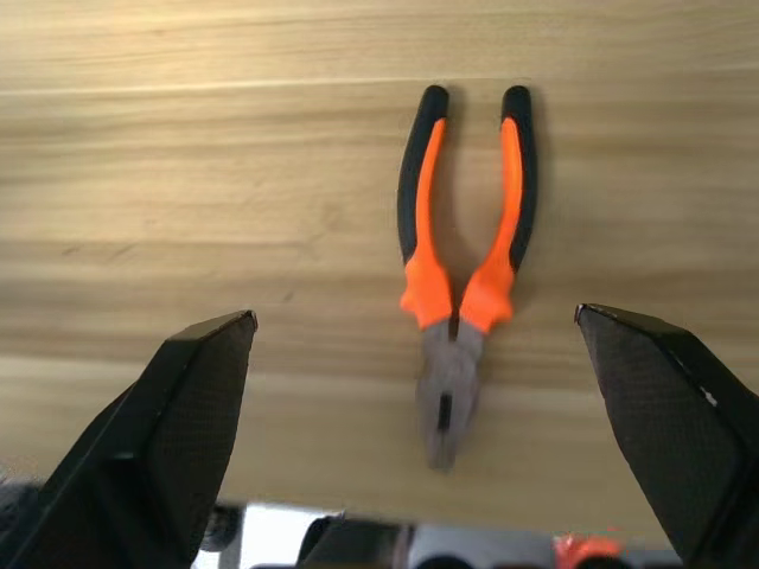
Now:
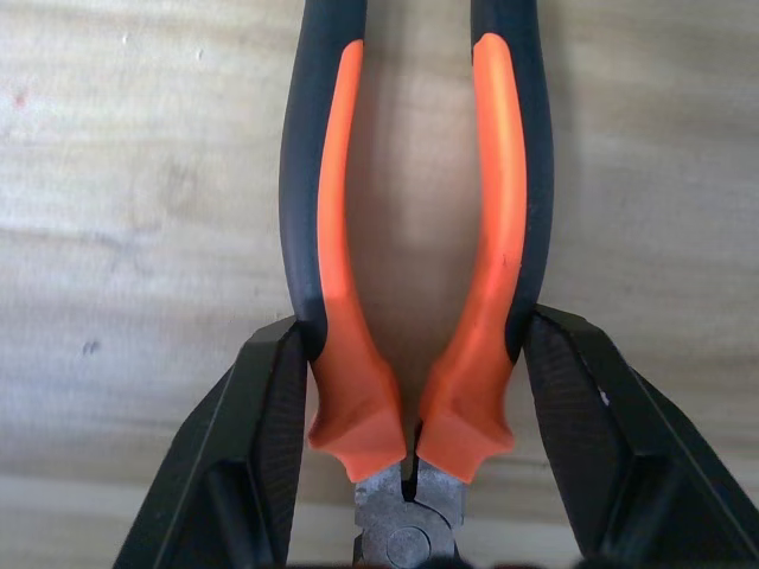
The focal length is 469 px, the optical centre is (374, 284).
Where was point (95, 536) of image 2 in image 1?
[288, 409]
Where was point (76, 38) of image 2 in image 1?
[283, 153]
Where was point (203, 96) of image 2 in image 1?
[341, 171]
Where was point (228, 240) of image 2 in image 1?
[356, 237]
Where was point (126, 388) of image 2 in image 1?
[305, 320]
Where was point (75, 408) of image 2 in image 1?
[279, 333]
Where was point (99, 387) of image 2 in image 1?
[291, 320]
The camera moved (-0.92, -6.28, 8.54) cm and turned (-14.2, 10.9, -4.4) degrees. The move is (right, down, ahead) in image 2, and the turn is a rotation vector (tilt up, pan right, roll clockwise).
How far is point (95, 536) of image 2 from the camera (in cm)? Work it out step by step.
In image 1: (288, 409)
Lens distortion: small
Without the rotation = (288, 409) rotated by (14.2, -10.9, 4.4) degrees = (190, 283)
Disparity in y = 283 - 536 = -253 px
Pixels from centre = 283 - 284 = -1 px
Depth = (focal length · move down - pixels from centre · move ahead) / disparity = (469 · (-6.28) - (-1) · 8.54) / (-253) = (-2945.32 - (-8.54)) / (-253) = -2936.78 / (-253) = 11.6 cm
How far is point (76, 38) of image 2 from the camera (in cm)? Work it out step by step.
In image 1: (283, 153)
Lens distortion: small
Without the rotation = (283, 153) rotated by (14.2, -10.9, 4.4) degrees = (186, -10)
Disparity in x = 186 - 76 = 110 px
Pixels from centre = 186 - 374 = -188 px
Depth = (focal length · move right - pixels from centre · move ahead) / disparity = (469 · (-0.92) - (-188) · 8.54) / 110 = (-431.48 - (-1605.52)) / 110 = 1174.04 / 110 = 10.7 cm
